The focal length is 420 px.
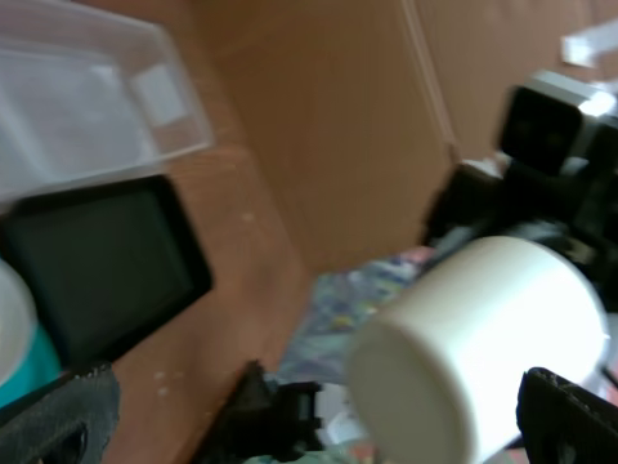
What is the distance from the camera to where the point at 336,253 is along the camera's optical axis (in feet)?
3.588

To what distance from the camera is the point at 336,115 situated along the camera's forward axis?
963 millimetres

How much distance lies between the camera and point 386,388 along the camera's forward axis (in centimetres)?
15.5

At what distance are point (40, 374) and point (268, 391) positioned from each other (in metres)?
0.390

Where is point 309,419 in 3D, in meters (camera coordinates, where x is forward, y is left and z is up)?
(0.514, -0.001, -0.231)

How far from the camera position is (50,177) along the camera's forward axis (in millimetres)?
412

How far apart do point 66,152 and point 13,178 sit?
4.41 inches

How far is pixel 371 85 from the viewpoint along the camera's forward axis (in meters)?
0.921

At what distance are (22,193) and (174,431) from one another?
33.4 cm

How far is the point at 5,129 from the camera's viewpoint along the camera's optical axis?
0.375 meters

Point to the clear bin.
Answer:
[61,89]

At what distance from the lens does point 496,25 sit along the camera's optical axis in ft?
2.707

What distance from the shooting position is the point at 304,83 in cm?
95.4

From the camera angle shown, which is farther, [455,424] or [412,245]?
[412,245]

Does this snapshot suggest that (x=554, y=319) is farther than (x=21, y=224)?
No

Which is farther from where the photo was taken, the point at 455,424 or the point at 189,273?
the point at 189,273

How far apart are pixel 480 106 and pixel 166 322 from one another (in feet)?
2.485

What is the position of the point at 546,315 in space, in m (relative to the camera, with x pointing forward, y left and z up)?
(0.153, -0.089, -0.031)
